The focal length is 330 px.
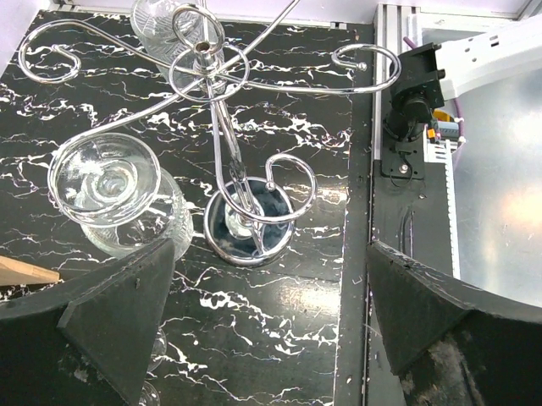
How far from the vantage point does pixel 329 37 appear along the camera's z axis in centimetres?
66.8

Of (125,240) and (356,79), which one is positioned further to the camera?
(356,79)

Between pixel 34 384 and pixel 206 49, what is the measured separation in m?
0.210

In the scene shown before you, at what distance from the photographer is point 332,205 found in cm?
53.3

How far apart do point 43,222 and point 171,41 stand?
0.427 metres

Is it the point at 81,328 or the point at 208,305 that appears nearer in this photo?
the point at 81,328

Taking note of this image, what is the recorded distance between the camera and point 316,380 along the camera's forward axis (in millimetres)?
441

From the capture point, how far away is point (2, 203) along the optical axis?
55.5cm

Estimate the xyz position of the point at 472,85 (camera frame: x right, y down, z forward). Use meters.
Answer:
(0.267, -0.162, 0.436)

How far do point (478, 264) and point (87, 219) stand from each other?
1.710 feet

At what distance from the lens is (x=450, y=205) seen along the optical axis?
521mm

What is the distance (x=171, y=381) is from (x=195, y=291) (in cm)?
12.3

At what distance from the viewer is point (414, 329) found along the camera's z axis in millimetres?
99

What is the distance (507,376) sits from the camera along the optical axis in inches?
2.43

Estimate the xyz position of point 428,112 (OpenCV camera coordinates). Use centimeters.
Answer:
(22.4, -13.5, 46.9)

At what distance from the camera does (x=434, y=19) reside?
2.214 feet

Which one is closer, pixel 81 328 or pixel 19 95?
pixel 81 328
